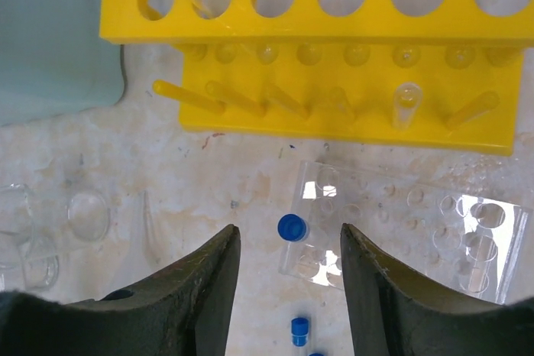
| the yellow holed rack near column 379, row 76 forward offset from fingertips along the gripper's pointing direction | 11 cm |
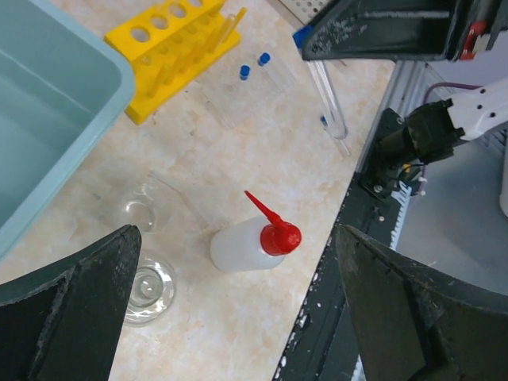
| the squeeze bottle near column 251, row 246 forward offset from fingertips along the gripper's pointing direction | 11 cm |
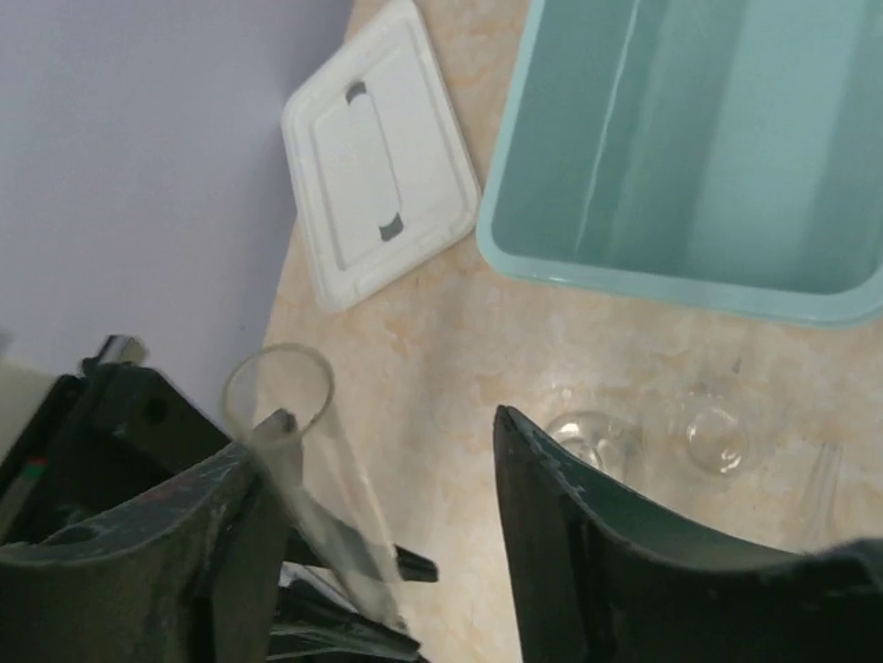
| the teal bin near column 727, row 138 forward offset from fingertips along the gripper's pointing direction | 29 cm |
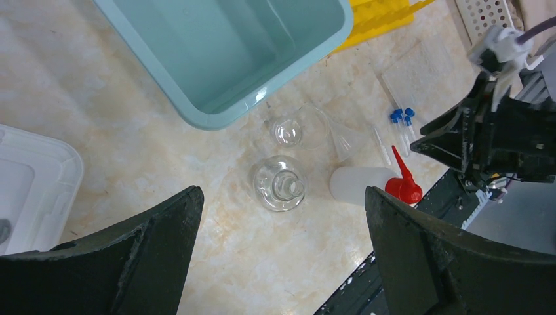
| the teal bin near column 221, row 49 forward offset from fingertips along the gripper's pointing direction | 28 cm |
